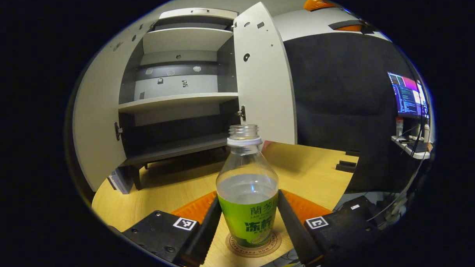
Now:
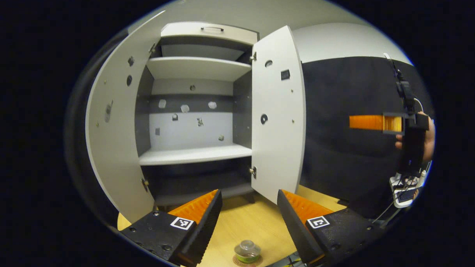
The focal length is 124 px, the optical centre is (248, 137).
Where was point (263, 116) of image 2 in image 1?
[246, 55]
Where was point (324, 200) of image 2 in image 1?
[329, 154]
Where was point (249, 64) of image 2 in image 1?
[231, 31]
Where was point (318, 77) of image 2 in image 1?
[297, 49]
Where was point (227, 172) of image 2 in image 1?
[215, 134]
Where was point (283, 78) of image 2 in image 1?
[259, 27]
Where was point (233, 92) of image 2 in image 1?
[217, 59]
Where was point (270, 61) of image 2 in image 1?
[248, 22]
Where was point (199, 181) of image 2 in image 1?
[184, 141]
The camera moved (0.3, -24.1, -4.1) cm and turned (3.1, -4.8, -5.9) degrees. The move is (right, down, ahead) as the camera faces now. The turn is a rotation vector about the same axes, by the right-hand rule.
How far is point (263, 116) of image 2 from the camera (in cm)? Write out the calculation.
Match in image 1: (246, 55)
Lens distortion: too large to triangulate
Depth by eye ≈ 44.1 cm
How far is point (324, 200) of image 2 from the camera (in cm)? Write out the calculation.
Match in image 1: (329, 154)
Lens distortion: too large to triangulate
Depth by eye ≈ 52.1 cm
